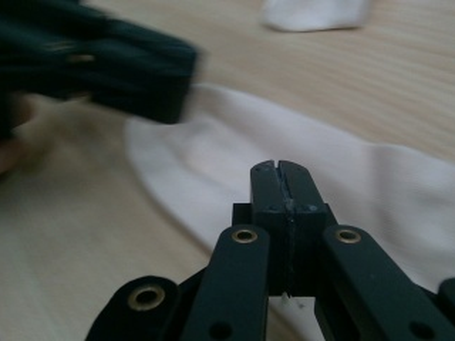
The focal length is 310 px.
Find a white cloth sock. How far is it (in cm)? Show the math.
Position in the image: (296, 16)
Edges: (262, 15), (367, 15)
Apparent size = 367 - 262 = 105 px
Physical size ≈ 7.5 cm
Depth = focal length × physical size / apparent size = 310 × 7.5 / 105 = 22.1 cm
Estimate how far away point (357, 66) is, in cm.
18.5
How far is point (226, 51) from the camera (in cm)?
21.9
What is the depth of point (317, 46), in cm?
20.3
